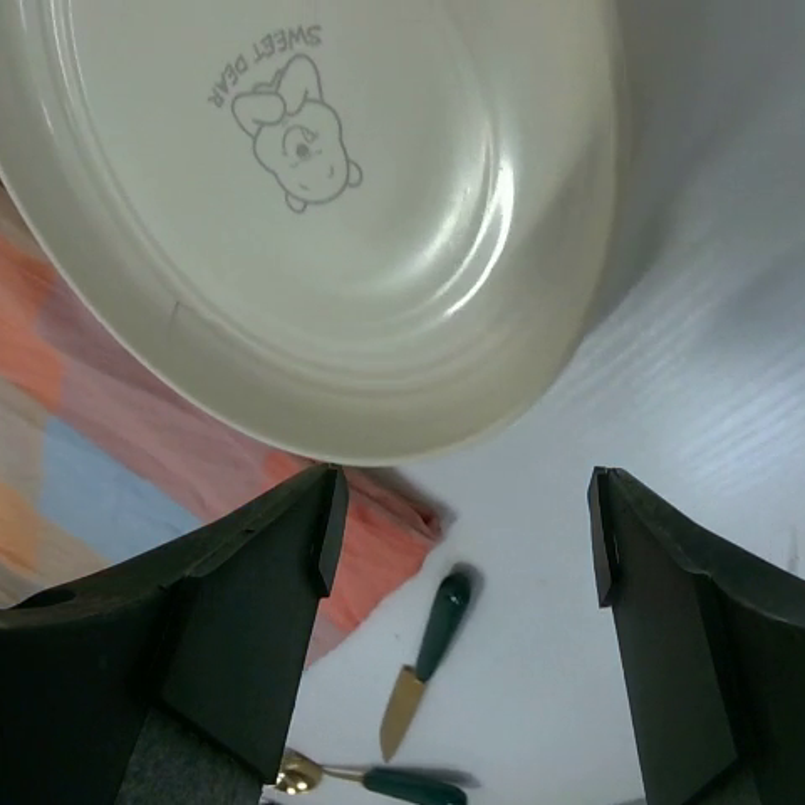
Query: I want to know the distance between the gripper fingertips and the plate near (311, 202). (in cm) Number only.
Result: 10.0
